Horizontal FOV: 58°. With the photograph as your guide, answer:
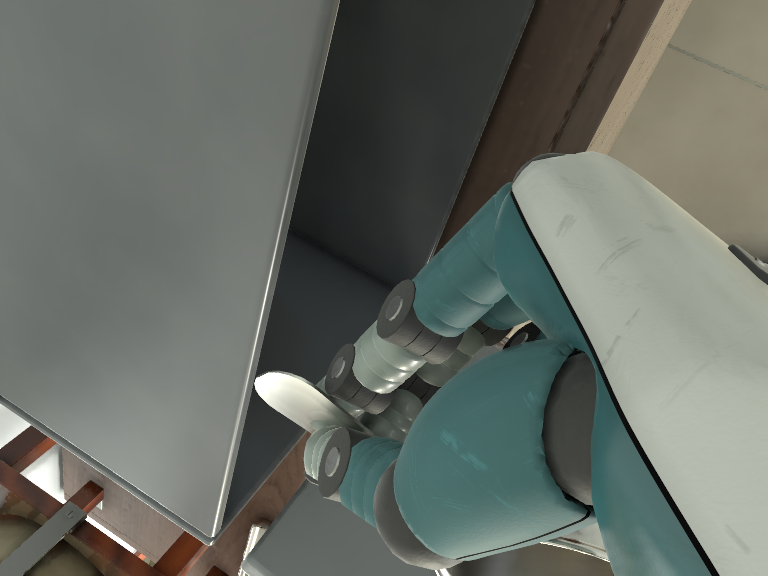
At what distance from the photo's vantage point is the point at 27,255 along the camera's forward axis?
28.4cm

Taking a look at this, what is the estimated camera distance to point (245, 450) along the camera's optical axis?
375mm

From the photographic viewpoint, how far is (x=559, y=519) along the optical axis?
101mm

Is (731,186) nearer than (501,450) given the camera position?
No

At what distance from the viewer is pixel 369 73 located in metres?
0.43

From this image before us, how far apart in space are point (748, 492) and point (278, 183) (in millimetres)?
159

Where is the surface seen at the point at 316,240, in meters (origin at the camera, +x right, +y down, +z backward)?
(-0.050, -0.035, -0.522)

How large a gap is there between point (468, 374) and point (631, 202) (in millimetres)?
39

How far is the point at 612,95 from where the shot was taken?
1.264 ft

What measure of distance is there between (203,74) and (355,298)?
0.994ft

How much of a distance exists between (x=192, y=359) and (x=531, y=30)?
0.26 metres

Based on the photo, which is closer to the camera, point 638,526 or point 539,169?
point 638,526

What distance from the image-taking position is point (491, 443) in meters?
0.10

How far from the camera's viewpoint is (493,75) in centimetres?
40.0

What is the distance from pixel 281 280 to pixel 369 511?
0.35 metres

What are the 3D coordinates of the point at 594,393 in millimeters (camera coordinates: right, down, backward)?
(29, 14, -95)

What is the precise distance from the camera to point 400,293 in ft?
0.55

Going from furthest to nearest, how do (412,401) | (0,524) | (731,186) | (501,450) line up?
1. (731,186)
2. (0,524)
3. (412,401)
4. (501,450)

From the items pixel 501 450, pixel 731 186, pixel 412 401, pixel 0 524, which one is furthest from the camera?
pixel 731 186

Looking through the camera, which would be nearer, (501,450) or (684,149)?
(501,450)

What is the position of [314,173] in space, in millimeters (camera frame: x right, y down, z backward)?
(-49, -81, -492)

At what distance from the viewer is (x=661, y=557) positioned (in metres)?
0.07

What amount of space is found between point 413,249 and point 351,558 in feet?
0.71
